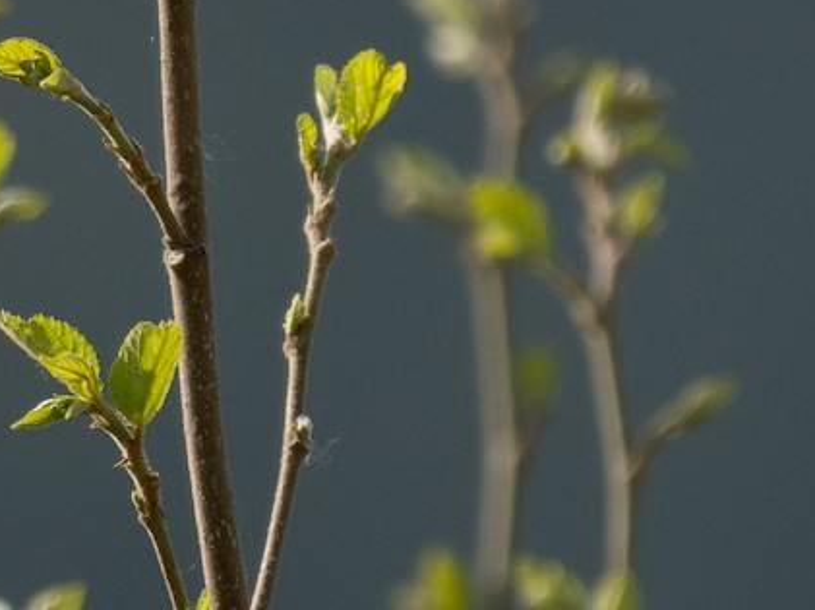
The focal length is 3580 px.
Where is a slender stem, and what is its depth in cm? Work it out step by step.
Pixel: (606, 378)
Edges: (587, 175), (620, 574)
Apparent size = √((620 - 587)² + (574 - 175)²) = 400 px
Physical size ≈ 8.6 cm
Distance from the camera = focal length · physical size / apparent size = 3580 · 8.6 / 400 = 77.0 cm
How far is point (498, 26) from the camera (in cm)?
82.6
